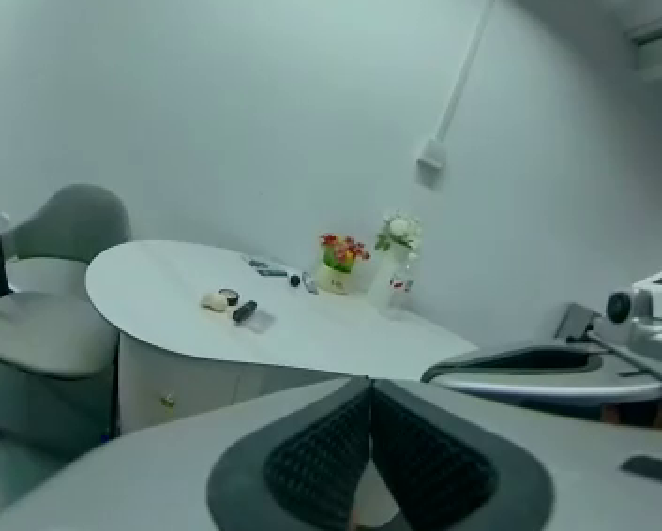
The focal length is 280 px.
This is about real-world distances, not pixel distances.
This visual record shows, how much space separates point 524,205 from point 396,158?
24.06 inches

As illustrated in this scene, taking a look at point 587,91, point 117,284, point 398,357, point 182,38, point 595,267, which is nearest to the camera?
point 117,284

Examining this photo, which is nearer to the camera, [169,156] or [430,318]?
[169,156]

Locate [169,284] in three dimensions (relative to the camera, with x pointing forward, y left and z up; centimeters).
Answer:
(62.0, 37.1, -4.7)

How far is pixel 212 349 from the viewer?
48.6 centimetres

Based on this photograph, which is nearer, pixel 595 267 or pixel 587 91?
pixel 587 91

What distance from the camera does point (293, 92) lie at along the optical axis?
0.879m

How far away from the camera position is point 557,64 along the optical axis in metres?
0.851

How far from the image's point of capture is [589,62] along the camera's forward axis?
0.840 metres

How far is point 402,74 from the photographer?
2.857ft

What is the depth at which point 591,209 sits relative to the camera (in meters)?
1.053

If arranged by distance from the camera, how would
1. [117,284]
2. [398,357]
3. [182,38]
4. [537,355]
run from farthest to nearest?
[182,38] → [398,357] → [117,284] → [537,355]

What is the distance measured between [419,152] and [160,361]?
3.259 feet

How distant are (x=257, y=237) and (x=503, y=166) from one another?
101.1 centimetres

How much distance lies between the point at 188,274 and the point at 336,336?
15.98 inches

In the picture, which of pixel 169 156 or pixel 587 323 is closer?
pixel 169 156

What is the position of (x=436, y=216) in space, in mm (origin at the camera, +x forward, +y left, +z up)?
(1025, -402, 185)

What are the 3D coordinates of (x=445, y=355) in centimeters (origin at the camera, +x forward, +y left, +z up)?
(81.5, -34.6, -28.4)

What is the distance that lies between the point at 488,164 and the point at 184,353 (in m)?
1.154

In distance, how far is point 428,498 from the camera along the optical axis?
7.0 cm

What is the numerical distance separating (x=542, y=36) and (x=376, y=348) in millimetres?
1480

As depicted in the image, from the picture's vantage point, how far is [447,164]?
970 mm

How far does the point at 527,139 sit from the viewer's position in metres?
0.950
